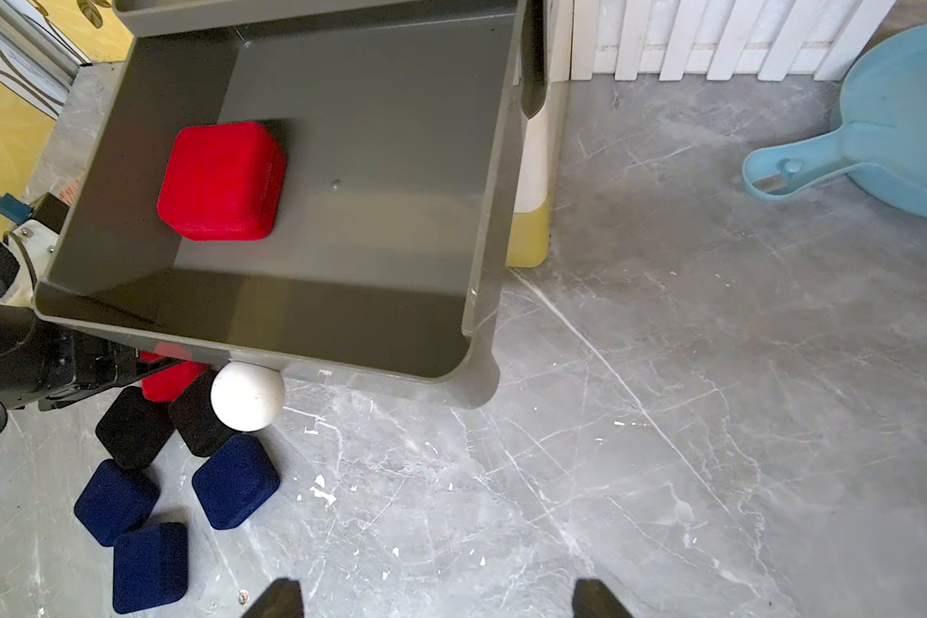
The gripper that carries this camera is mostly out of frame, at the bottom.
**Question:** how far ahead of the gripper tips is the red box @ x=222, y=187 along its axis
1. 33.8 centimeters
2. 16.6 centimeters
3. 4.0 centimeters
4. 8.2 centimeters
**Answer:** 2

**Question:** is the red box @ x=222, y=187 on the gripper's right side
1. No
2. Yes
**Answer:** 1

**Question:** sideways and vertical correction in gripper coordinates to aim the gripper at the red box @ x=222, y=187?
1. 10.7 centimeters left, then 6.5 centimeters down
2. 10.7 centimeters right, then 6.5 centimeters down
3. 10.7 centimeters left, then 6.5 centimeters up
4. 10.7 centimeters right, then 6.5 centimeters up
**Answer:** 3

